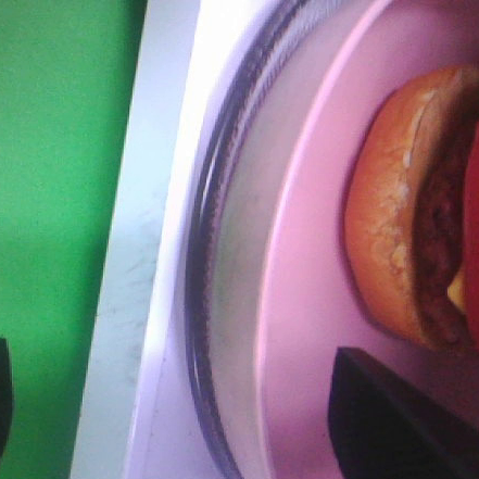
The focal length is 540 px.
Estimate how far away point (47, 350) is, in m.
0.184
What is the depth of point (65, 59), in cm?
17.6
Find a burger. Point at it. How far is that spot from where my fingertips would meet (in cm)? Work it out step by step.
Where the fingertips would meet: pixel (178, 381), depth ≈ 12.0 cm
Burger: pixel (433, 216), depth ≈ 17.2 cm
Forward = object depth - fingertip depth = 17.2 - 12.0 = 5.2 cm
Right of the fingertips ≈ 8.0 cm
Down from the fingertips ≈ -3.9 cm
Total distance = sqrt(forward^2 + right^2 + down^2) = sqrt(5.2^2 + 8.0^2 + (-3.9)^2) = 10.3 cm
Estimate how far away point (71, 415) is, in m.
0.194
